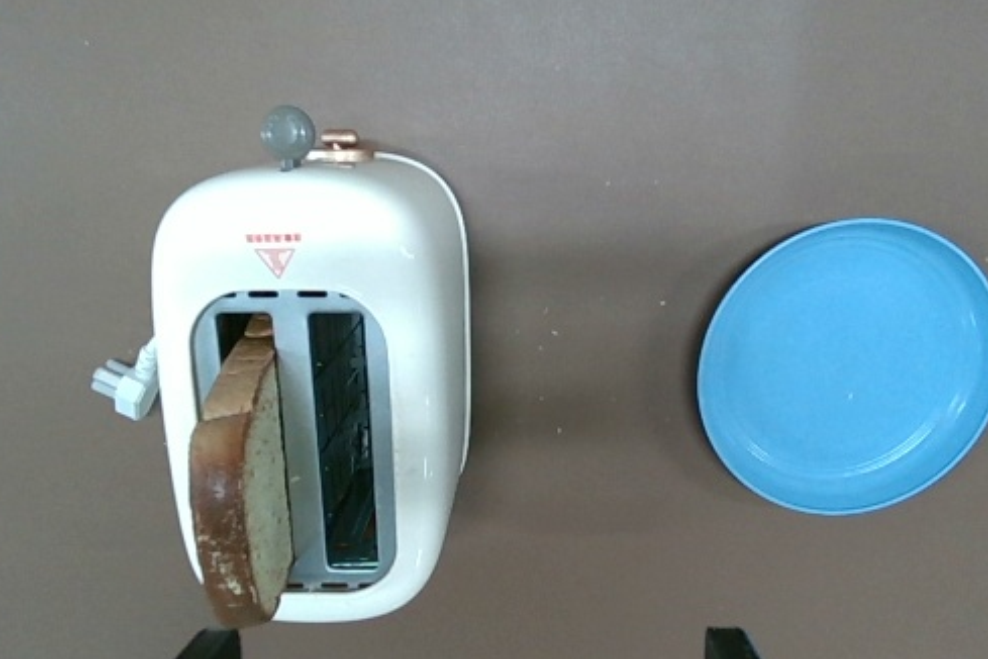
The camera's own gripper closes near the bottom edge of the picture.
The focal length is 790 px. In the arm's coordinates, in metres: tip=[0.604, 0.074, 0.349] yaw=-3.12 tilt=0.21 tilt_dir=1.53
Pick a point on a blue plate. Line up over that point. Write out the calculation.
Blue plate: pixel (853, 350)
Spot straight below the gripper: (516, 282)
Offset right in the image ≈ 0.222 m
Offset up in the image ≈ -0.050 m
Image right, in the arm's axes = (cos(yaw), sin(yaw)) = (cos(-3.12), sin(-3.12)) = (-1.000, -0.022)
Image up, in the arm's axes = (-sin(yaw), cos(yaw)) = (0.022, -1.000)
Move = offset right · image right + offset up · image up = 0.222 · (-1.000, -0.022) + (-0.050) · (0.022, -1.000) = (-0.223, 0.045) m
Goal = tip + move = (0.604, 0.074) + (-0.223, 0.045) = (0.381, 0.119) m
Distance to move = √((-0.223)² + 0.045²) = 0.227 m
Lined up to begin with (within 0.02 m)? 0.227 ≥ 0.02, so no
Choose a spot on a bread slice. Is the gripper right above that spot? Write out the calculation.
Bread slice: pixel (239, 451)
Spot straight below the gripper: (516, 282)
Offset right in the image ≈ -0.101 m
Offset up in the image ≈ -0.016 m
Image right, in the arm's axes = (cos(yaw), sin(yaw)) = (cos(-3.12), sin(-3.12)) = (-1.000, -0.022)
Image up, in the arm's axes = (-sin(yaw), cos(yaw)) = (0.022, -1.000)
Move = offset right · image right + offset up · image up = -0.101 · (-1.000, -0.022) + (-0.016) · (0.022, -1.000) = (0.101, 0.018) m
Goal = tip + move = (0.604, 0.074) + (0.101, 0.018) = (0.705, 0.092) m
Distance to move = √(0.101² + 0.018²) = 0.103 m
Lined up (within 0.02 m)? 0.103 ≥ 0.02, so no
